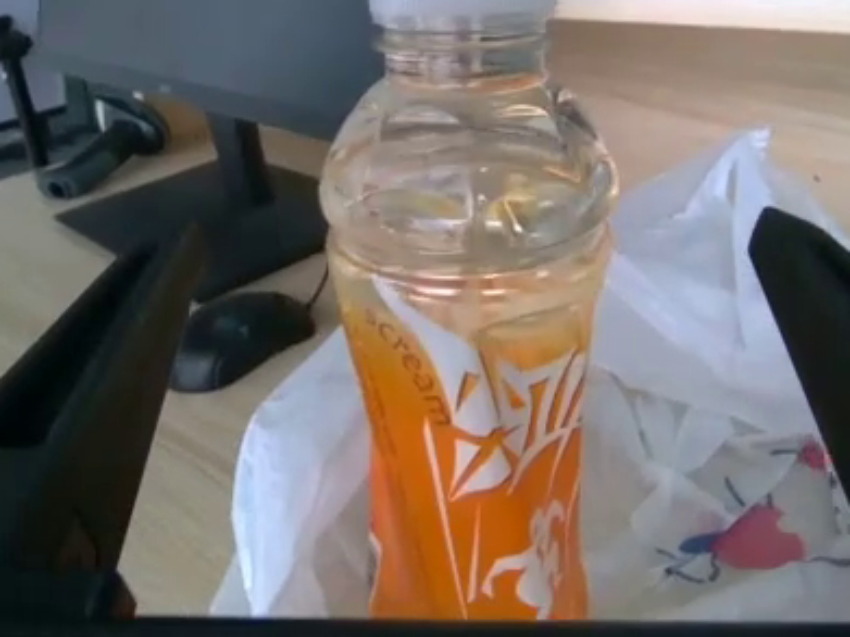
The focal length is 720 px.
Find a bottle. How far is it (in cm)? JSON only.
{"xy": [468, 175], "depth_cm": 14.2}
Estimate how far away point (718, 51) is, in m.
0.495
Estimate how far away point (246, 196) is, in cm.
57.9
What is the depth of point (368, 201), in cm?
15.1
